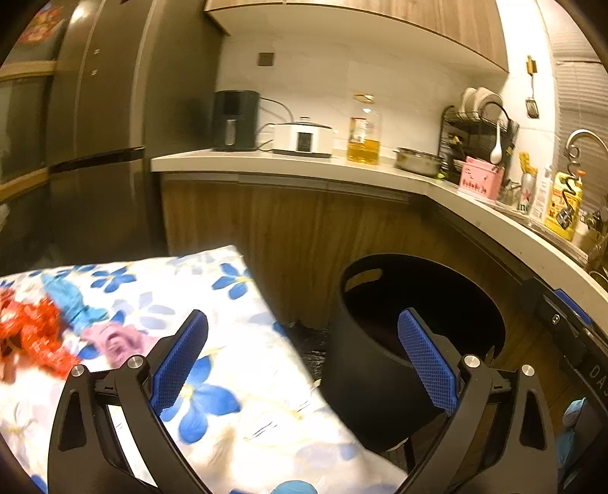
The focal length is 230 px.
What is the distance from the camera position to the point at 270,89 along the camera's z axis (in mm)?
1047

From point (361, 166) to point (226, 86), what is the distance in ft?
3.042

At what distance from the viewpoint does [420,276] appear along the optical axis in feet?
1.113

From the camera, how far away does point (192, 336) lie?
0.294 feet

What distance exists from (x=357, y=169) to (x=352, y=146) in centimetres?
37.4

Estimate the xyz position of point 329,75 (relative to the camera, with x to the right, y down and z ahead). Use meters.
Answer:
(0.146, -0.927, 1.005)

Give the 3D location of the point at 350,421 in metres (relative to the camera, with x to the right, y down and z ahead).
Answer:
(0.061, 0.220, 0.235)

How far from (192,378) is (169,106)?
0.947 m

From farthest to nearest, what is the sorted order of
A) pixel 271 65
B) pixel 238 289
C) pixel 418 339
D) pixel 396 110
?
1. pixel 396 110
2. pixel 271 65
3. pixel 238 289
4. pixel 418 339

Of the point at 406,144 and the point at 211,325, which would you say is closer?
the point at 211,325

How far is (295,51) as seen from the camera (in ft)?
3.095

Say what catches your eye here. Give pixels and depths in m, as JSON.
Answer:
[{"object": "flowered cloth", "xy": [243, 383], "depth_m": 0.205}]

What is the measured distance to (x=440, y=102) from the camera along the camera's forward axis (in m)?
1.003

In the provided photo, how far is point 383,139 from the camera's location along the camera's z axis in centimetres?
114.3

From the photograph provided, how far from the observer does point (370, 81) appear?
1004 millimetres

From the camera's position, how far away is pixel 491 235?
14.62 inches

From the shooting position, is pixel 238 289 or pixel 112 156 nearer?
pixel 238 289

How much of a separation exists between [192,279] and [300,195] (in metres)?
0.480
